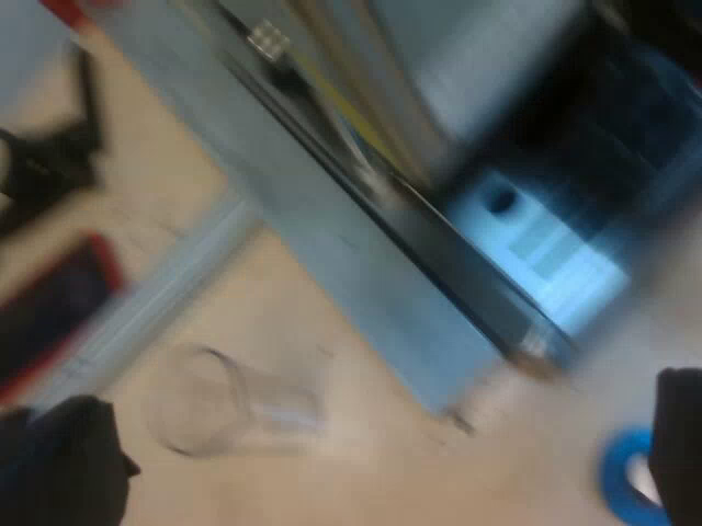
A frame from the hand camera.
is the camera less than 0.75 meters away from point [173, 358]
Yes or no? Yes
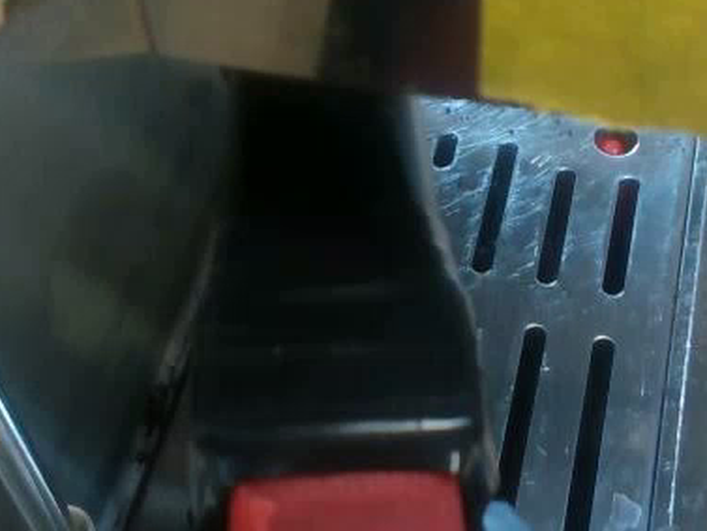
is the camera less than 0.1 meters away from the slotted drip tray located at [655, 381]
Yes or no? No
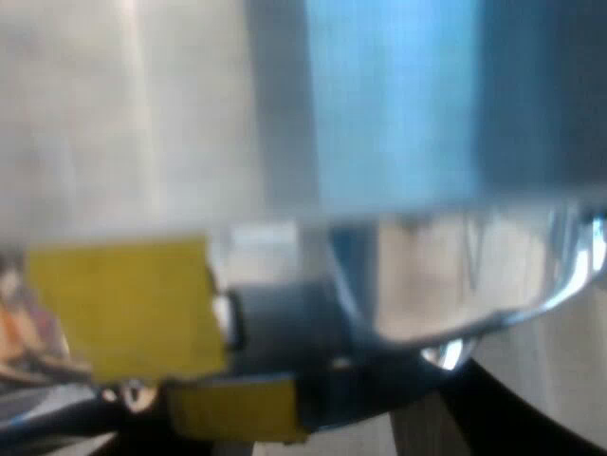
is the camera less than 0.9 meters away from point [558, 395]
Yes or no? Yes
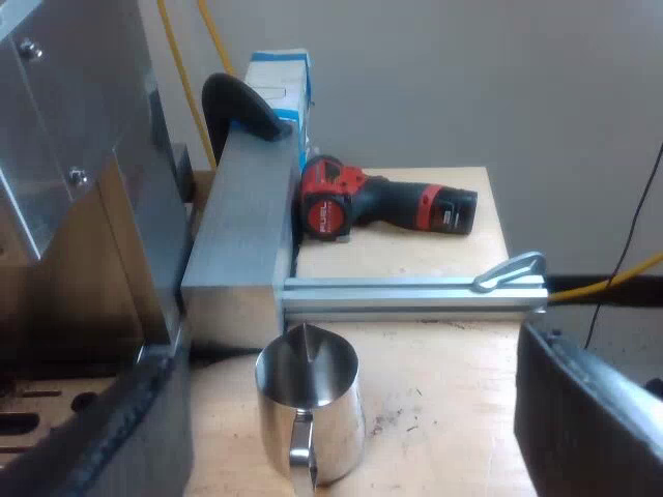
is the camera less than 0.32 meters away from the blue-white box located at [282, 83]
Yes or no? No
